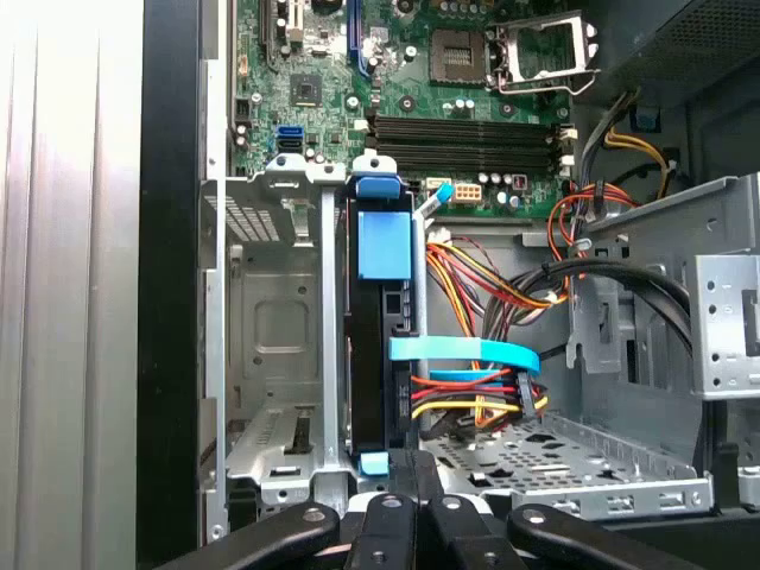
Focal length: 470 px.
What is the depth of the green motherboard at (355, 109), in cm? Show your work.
Physical span ~ 24.5 cm
Edge pixels: (235, 109), (569, 109)
Span in pixels = 569 - 235 = 334 px
Depth = focal length * physical span / span in pixels = 470 * 24.5 / 334 = 34.5 cm
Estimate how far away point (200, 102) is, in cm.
16.4
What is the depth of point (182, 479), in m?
0.153
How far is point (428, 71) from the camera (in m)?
0.344
